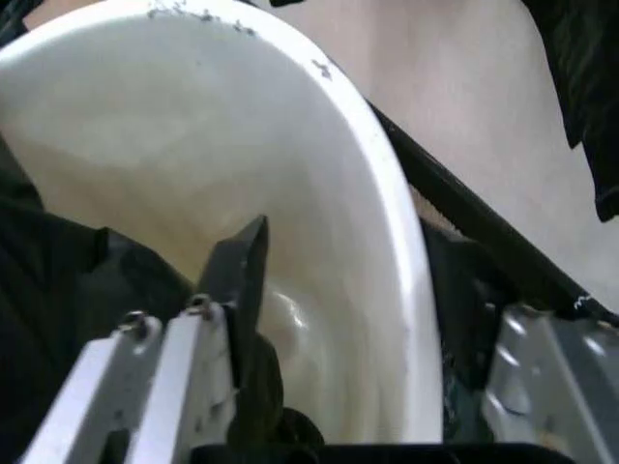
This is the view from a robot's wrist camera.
the surface at column 106, row 67 depth from viewpoint: 146 mm
camera depth of the surface at column 72, row 130: 158 mm
the surface at column 563, row 37 depth estimate: 170 mm
Distance (the surface at column 573, row 205, the surface at column 149, row 146): 296 mm
depth excess of the surface at column 528, row 213 over the surface at column 497, row 71: 41 mm
farther one between the surface at column 573, row 205 and the surface at column 149, row 146: the surface at column 573, row 205
line length the surface at column 563, row 37 to the surface at column 528, row 213: 129 mm
